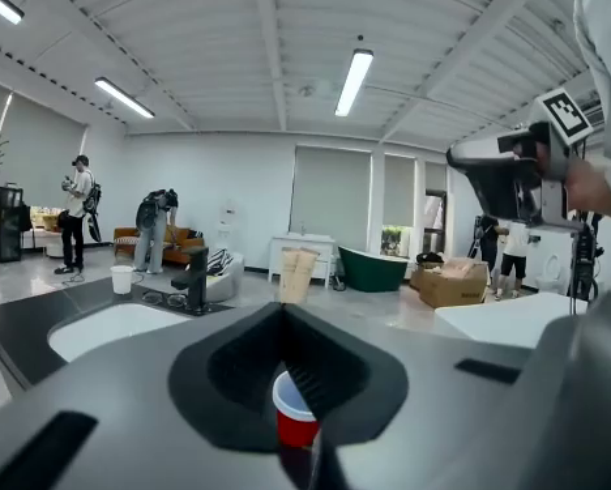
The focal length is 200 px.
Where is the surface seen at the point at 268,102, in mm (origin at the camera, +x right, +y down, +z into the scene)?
(-553, -2246, 2577)

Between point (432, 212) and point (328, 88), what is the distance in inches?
142.66

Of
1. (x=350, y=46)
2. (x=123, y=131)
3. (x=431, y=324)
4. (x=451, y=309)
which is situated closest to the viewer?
(x=451, y=309)

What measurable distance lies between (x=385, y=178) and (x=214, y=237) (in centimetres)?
355.8

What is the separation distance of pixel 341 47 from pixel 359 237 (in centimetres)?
305.1

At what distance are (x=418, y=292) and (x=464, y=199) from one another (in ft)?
8.484

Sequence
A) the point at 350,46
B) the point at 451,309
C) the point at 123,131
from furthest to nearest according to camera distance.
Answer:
the point at 123,131, the point at 350,46, the point at 451,309

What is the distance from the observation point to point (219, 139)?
3275 millimetres

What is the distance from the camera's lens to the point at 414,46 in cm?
129.7

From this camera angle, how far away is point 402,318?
2339mm

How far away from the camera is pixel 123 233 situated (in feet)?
9.191

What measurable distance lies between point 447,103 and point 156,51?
381.4 cm

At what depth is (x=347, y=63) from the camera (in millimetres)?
1677

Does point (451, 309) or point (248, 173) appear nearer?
point (451, 309)

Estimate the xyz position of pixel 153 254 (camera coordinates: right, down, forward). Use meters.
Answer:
(-2.205, 0.210, 2.423)

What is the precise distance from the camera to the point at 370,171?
3656 millimetres

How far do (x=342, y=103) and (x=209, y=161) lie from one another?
8.796 ft

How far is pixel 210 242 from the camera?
11.430 feet

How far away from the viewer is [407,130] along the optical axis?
10.272ft

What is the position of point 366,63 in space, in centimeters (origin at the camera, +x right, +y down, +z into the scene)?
(62.3, -163.9, 134.2)

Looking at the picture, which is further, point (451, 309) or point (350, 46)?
point (350, 46)

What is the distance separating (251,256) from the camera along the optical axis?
3.574 m

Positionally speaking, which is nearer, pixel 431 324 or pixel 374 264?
pixel 431 324
